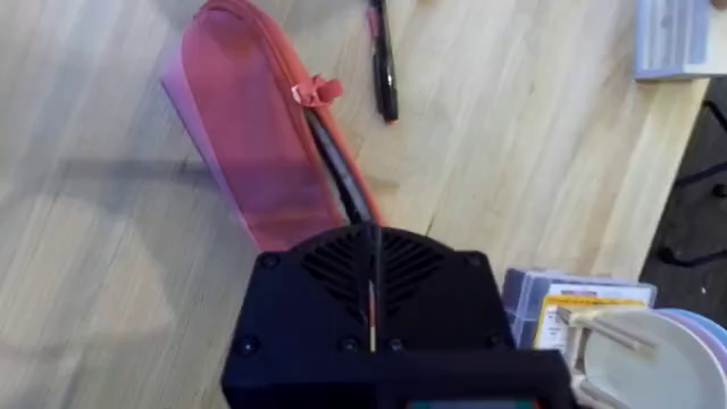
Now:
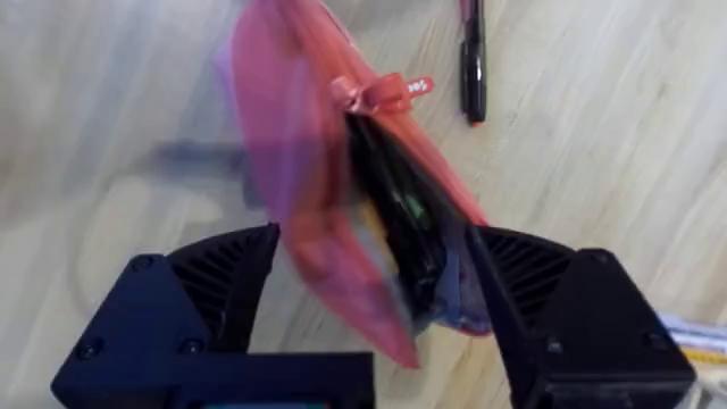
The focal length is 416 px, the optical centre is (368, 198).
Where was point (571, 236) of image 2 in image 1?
[476, 213]
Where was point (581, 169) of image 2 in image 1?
[477, 156]
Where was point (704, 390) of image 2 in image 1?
[585, 324]
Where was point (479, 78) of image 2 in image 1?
[391, 85]
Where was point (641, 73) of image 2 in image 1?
[515, 76]
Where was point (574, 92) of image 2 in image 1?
[466, 93]
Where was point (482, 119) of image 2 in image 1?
[395, 118]
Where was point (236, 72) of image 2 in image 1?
[182, 84]
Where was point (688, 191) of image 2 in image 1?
[560, 169]
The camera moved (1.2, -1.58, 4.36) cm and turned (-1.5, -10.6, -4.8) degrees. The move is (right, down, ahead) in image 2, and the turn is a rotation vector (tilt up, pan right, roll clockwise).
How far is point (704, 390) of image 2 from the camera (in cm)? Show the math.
In image 1: (585, 324)
Lens distortion: small
Without the rotation = (585, 324) rotated by (1.5, 10.6, 4.8) degrees = (679, 350)
Parallax in y = 350 - 390 = -40 px
Pixels from centre = 350 - 198 = 152 px
Depth = (focal length × move down - pixels from centre × move ahead) / parallax = (416 × (-1.58) - 152 × 4.36) / (-40) = (-657.28 - 662.72) / (-40) = -1320 / (-40) = 33.0 cm
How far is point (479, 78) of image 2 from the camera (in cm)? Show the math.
In image 1: (391, 85)
Lens distortion: small
Without the rotation = (391, 85) rotated by (1.5, 10.6, 4.8) degrees = (481, 75)
Parallax in y = 75 - 78 = -3 px, too small to triangulate
Depth by eye ≈ 28.1 cm
